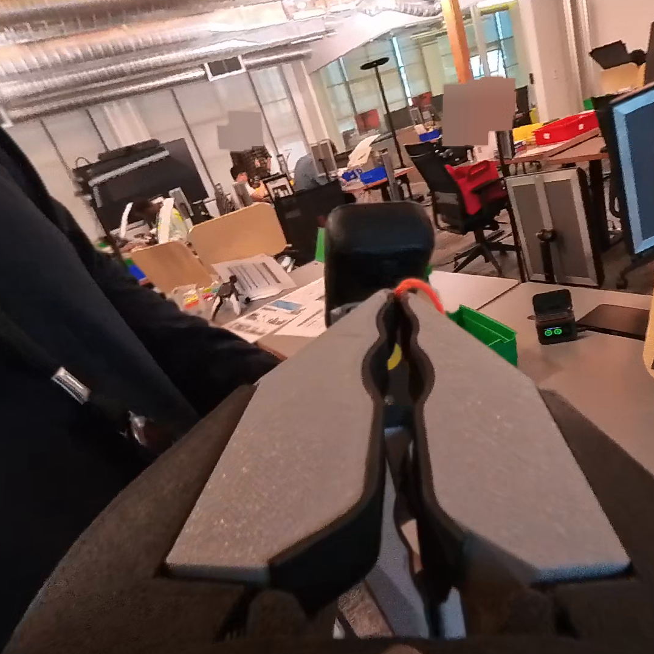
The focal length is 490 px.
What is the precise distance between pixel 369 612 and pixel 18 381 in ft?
0.84

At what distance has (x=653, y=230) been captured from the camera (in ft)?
3.10

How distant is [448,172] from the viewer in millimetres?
3166

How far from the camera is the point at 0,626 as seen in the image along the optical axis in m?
0.22

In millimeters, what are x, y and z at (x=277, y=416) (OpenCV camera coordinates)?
(-8, 17, 91)

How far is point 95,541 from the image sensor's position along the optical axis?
0.07 metres

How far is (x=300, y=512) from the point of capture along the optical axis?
7.1 centimetres

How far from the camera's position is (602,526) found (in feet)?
0.21

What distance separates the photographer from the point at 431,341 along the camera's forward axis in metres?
0.11

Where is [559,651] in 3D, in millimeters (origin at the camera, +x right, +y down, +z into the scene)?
(25, 35, 48)

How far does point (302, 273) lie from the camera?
2169 mm

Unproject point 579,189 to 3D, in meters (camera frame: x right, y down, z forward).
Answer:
(0.612, -0.325, 1.095)

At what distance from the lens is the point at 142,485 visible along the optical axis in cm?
8.0
